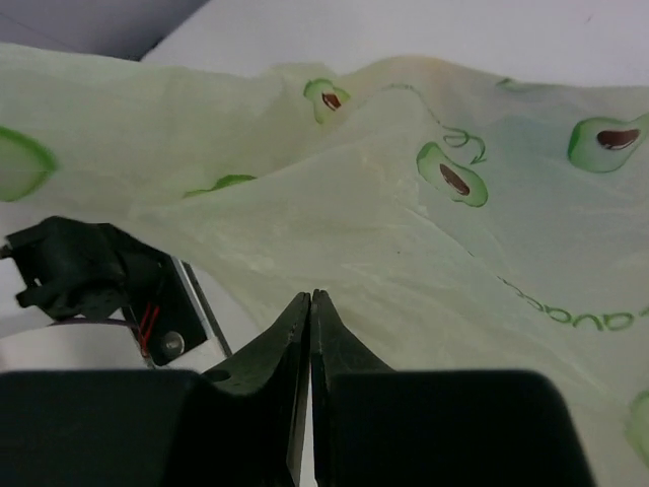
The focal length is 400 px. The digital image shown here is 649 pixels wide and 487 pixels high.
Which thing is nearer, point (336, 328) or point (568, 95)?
point (336, 328)

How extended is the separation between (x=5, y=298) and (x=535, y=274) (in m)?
0.433

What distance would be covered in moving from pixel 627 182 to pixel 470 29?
0.642 ft

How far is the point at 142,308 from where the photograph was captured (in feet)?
1.500

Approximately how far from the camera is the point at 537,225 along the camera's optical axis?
34.5 centimetres

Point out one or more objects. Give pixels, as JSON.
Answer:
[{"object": "film", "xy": [406, 233]}]

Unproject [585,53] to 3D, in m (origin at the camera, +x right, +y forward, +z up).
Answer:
(0.226, 0.345, 0.168)

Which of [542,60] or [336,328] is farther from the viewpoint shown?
[542,60]

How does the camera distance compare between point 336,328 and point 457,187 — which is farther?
point 457,187

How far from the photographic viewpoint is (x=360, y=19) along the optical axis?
41.1 centimetres

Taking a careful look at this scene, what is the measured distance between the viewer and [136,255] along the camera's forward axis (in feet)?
1.262

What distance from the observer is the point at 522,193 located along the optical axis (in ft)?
1.151

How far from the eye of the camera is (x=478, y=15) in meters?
0.375

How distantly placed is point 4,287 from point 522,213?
1.408 feet

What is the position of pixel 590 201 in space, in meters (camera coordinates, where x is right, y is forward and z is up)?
(0.223, 0.334, 0.038)

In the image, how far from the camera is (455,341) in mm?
354

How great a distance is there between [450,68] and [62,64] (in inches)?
13.36

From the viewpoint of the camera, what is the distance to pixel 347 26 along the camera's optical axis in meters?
0.415
